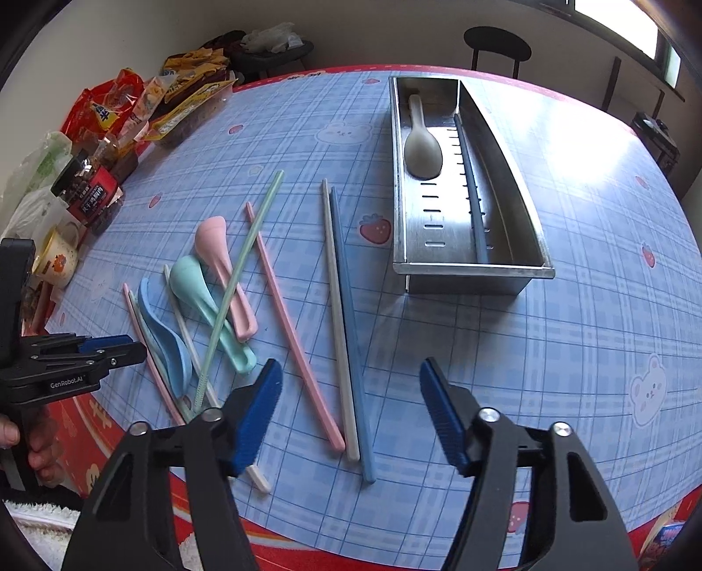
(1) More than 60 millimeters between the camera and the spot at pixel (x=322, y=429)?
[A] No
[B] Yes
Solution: B
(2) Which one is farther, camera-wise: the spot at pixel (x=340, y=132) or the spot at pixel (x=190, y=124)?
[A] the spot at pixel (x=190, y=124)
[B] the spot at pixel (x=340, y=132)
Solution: A
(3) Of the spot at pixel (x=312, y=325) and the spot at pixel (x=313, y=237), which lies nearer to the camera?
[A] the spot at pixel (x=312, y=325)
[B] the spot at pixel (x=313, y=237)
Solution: A
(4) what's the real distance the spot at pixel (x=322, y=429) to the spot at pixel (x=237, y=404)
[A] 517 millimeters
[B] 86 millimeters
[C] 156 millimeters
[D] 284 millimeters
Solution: B
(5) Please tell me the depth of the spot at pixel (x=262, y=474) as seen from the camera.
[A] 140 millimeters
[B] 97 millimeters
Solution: A
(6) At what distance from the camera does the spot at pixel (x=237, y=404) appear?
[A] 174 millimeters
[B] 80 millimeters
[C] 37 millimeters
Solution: B
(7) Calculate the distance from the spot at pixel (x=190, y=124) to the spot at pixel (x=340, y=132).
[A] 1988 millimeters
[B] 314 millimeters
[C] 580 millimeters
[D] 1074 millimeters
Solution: B
